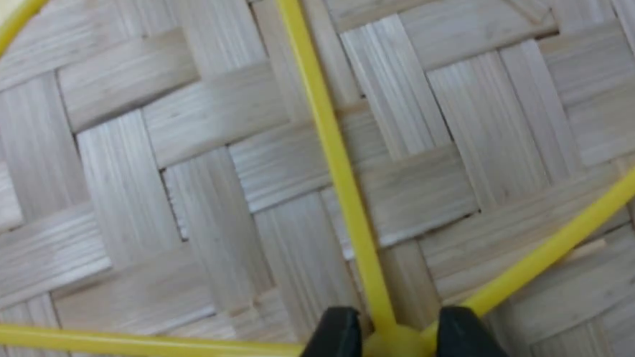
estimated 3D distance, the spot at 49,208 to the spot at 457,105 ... 0.07 m
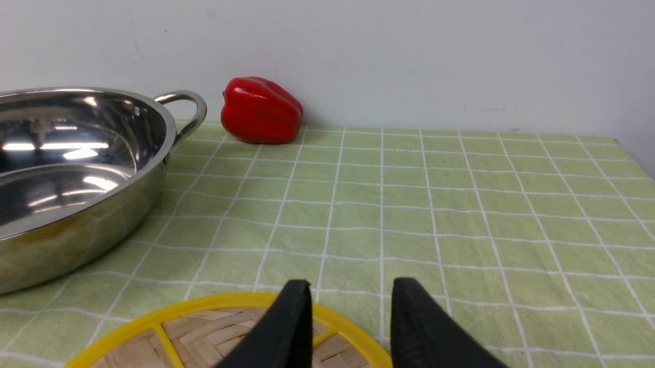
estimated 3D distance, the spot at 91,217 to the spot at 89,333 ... 0.08 m
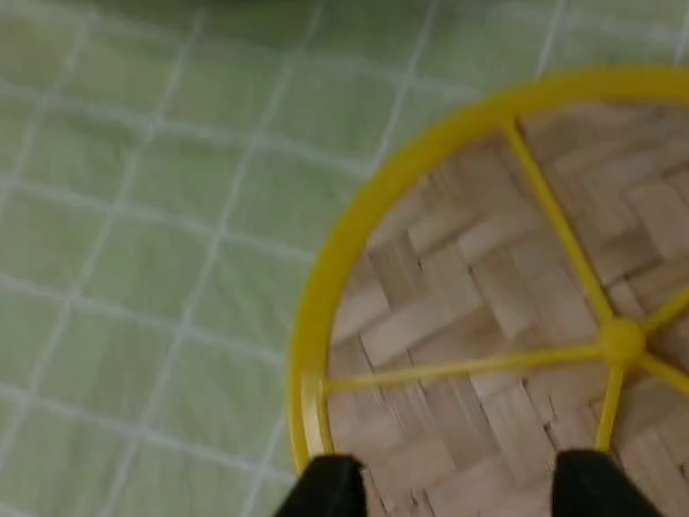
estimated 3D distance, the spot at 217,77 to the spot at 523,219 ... 0.14 m
